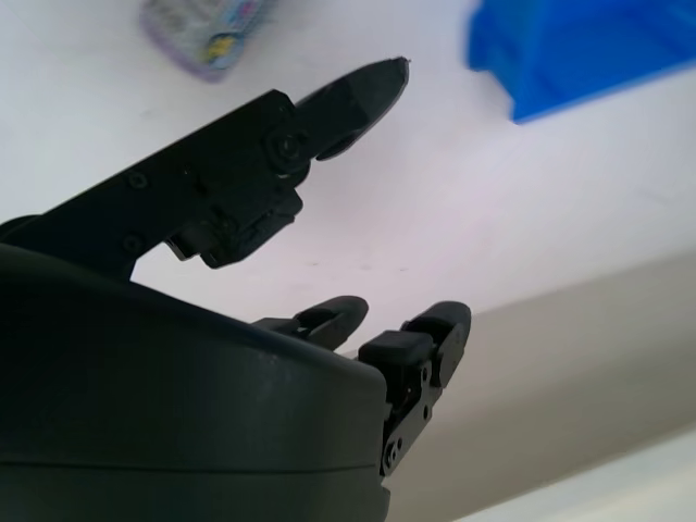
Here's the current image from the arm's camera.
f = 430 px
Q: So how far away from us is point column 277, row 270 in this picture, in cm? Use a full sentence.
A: From where the picture was taken, point column 277, row 270 is about 43.0 cm away.
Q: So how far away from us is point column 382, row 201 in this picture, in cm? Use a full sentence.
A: From where the picture was taken, point column 382, row 201 is about 40.1 cm away.
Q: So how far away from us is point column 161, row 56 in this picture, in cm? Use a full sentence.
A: From where the picture was taken, point column 161, row 56 is about 24.8 cm away.
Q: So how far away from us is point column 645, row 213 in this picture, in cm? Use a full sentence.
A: From where the picture was taken, point column 645, row 213 is about 55.4 cm away.
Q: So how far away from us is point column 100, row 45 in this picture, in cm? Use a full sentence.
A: From where the picture was taken, point column 100, row 45 is about 23.5 cm away.
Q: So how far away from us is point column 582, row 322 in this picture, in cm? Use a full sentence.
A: From where the picture was taken, point column 582, row 322 is about 61.0 cm away.
